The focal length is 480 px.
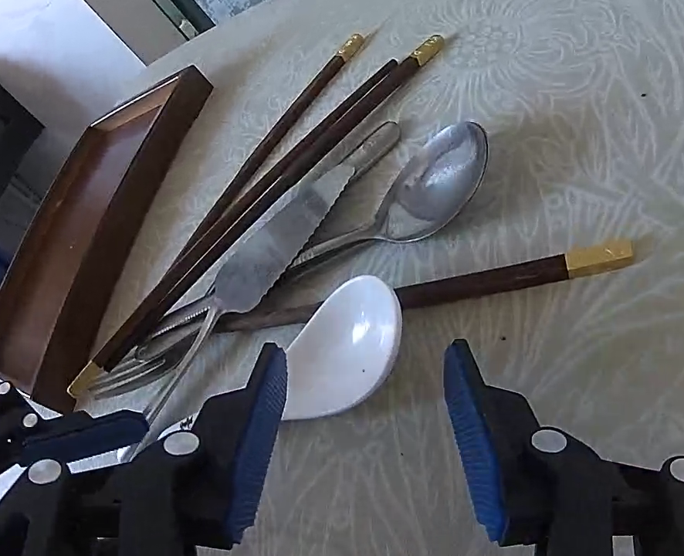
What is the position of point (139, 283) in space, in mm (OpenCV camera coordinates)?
(-124, 6, 272)

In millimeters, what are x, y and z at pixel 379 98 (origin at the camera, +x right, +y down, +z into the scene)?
(19, -91, 228)

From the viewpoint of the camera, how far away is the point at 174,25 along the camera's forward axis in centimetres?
82.0

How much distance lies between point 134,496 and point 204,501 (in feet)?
0.04

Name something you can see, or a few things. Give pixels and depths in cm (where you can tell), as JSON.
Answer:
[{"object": "empty brown tray", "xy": [96, 211]}, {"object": "white ceramic spoon", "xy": [347, 346], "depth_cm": 15.6}, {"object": "metal spoon", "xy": [439, 184], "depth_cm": 16.3}]

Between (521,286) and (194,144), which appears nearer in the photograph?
(521,286)

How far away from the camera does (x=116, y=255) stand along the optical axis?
288mm

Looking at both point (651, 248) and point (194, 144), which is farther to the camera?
point (194, 144)

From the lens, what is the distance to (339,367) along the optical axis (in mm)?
155

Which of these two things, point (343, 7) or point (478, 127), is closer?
point (478, 127)

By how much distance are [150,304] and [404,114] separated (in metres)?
0.15

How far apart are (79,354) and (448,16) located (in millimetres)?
303

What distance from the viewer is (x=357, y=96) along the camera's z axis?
23.5cm

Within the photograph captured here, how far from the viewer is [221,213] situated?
0.26 metres

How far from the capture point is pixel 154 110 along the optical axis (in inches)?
15.15

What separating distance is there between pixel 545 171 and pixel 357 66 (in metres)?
0.15

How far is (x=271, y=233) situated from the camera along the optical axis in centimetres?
20.7

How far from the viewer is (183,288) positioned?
0.711ft
